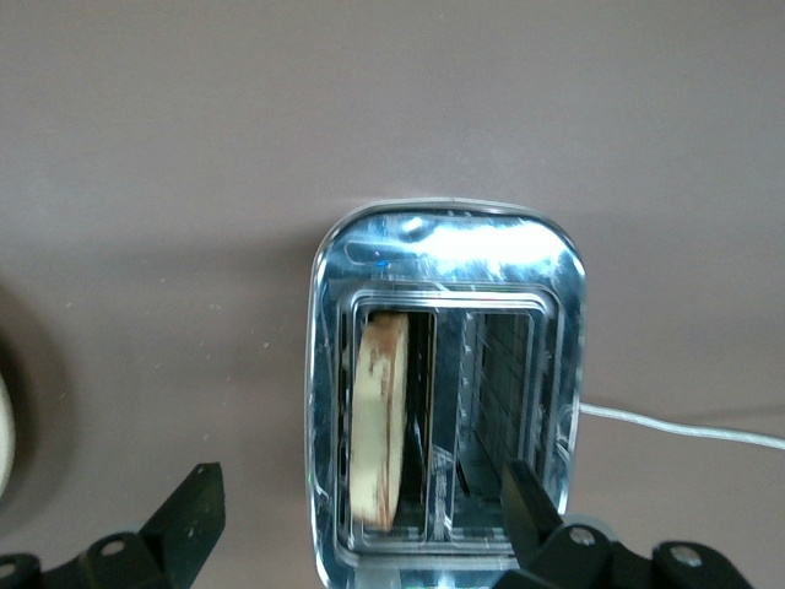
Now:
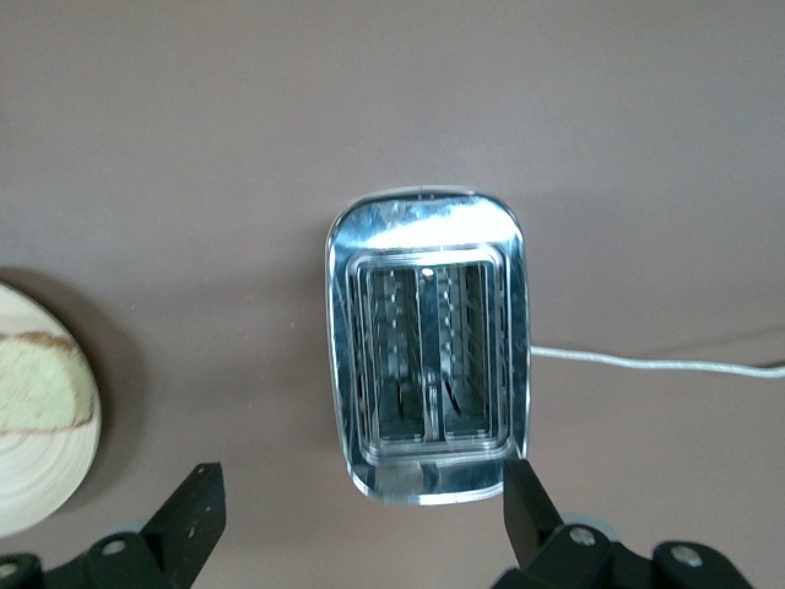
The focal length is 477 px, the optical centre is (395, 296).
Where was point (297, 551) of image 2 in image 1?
out of view
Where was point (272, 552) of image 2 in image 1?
out of view
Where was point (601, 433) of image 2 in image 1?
[624, 506]
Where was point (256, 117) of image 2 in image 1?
[243, 82]
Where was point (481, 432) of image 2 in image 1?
[498, 532]
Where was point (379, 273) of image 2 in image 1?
[383, 312]
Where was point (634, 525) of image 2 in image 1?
out of view
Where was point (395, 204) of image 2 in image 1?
[415, 219]
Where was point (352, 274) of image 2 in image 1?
[346, 311]
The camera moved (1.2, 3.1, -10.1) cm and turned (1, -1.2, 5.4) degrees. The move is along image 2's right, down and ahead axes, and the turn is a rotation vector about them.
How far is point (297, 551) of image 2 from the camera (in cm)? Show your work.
Same point in image 1: out of view, so can't triangulate
Estimated depth ≈ 57.8 cm
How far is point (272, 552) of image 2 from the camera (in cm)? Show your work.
Same point in image 1: out of view, so can't triangulate
Estimated depth ≈ 57.7 cm
